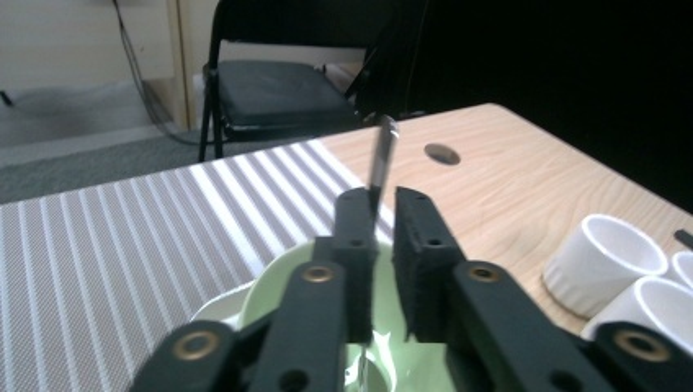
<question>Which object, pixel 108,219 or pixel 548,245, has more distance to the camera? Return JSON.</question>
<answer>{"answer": "pixel 548,245"}</answer>
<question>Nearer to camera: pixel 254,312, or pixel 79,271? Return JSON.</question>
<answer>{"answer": "pixel 254,312"}</answer>
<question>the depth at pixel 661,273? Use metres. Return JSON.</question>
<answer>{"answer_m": 0.258}</answer>
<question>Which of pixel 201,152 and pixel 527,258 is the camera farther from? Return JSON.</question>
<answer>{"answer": "pixel 201,152"}</answer>
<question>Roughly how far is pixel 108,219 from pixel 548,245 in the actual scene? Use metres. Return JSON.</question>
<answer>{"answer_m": 0.409}</answer>
